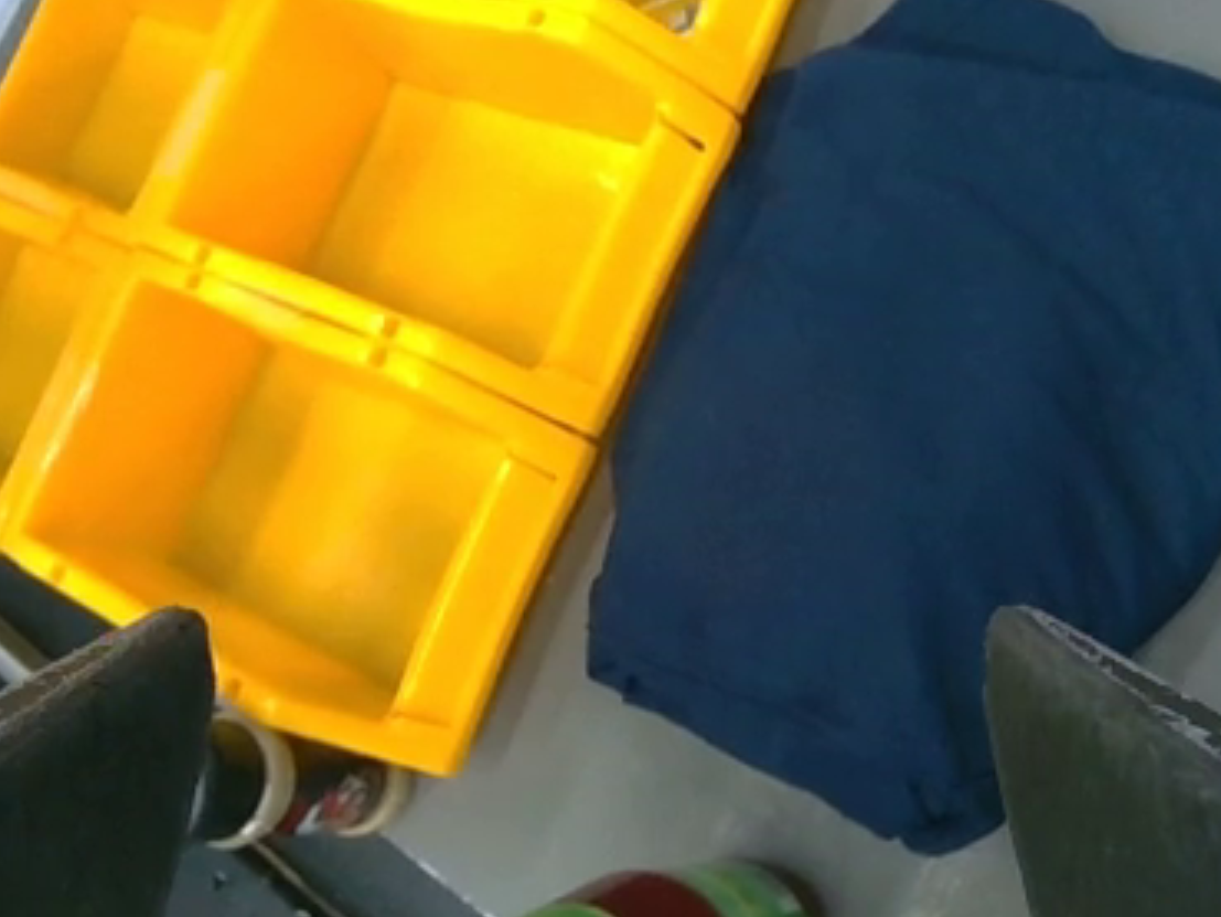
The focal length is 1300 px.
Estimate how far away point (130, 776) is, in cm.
12.3
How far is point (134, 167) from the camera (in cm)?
58.7
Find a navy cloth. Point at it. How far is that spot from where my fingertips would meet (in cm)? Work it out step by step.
Where the fingertips would meet: at (595, 634), depth: about 14.9 cm
Navy cloth: at (994, 349), depth: about 37.4 cm
Ahead = object depth - fingertip depth = 37.4 - 14.9 = 22.5 cm
Right of the fingertips: about 10.9 cm
Down from the fingertips: about -5.1 cm
Total distance = sqrt(ahead^2 + right^2 + down^2) = sqrt(22.5^2 + 10.9^2 + (-5.1)^2) = 25.5 cm
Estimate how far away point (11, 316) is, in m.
0.595
